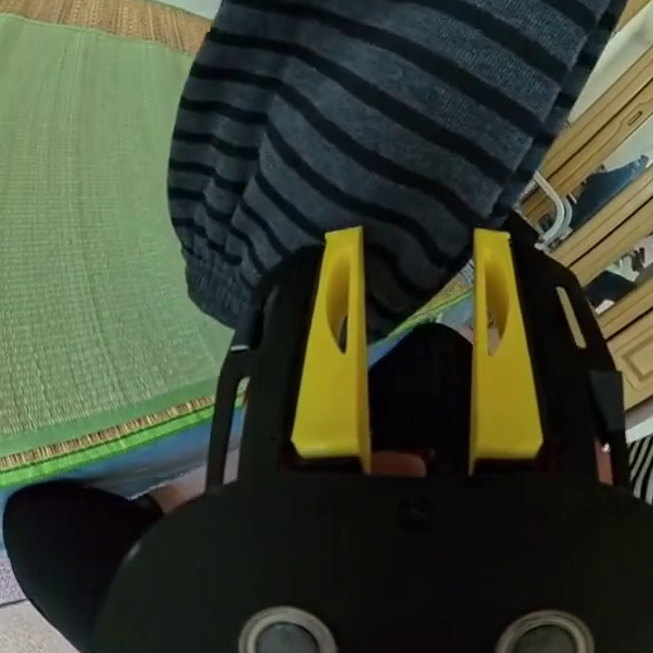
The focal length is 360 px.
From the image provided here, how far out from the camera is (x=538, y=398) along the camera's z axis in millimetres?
67

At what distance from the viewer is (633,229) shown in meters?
1.331

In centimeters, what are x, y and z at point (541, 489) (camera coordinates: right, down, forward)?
(3.4, 2.9, 5.0)

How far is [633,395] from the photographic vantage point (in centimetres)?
164.7

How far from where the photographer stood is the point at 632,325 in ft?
4.932

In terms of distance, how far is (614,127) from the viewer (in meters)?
1.235

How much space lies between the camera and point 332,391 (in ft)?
0.257

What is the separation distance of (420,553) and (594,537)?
1.11 inches

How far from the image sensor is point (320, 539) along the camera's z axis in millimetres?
54

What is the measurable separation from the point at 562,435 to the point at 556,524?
0.021 m

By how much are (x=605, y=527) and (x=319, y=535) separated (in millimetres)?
47

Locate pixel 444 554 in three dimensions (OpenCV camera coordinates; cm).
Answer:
(1.6, 3.6, 4.8)

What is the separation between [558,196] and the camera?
1553 millimetres

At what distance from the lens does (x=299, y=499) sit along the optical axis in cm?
5.9

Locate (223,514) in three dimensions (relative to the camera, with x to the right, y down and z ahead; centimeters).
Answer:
(-1.9, 3.3, 6.0)
